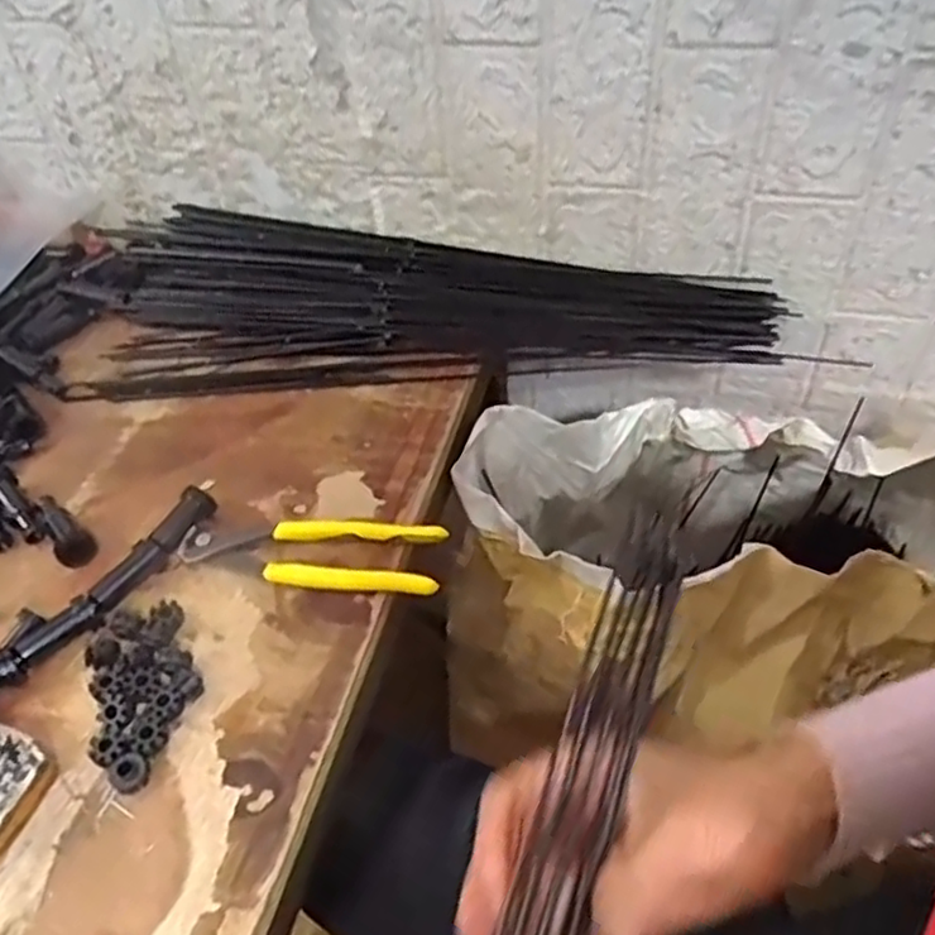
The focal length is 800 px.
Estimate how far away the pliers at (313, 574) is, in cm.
50.4
